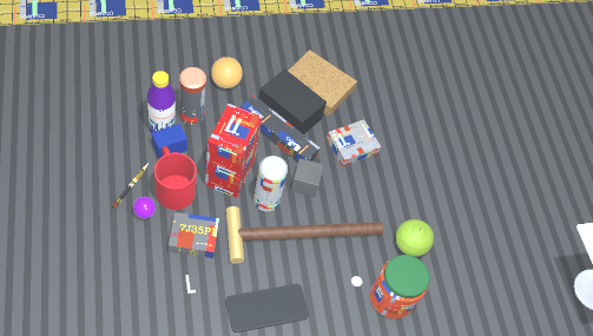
sensor-to-pixel (309, 118) distance (feet) = 5.1
the block near (170, 140) range from camera (feet) = 4.9
the bottle near (160, 103) depth (from camera) (feet) = 4.7
the can near (270, 183) to the box near (232, 150) dist (feet) = 0.3
the box near (232, 150) observed depth (feet) = 4.4
the can near (270, 183) observed depth (feet) = 4.5
depth to pixel (416, 269) (feet) = 4.4
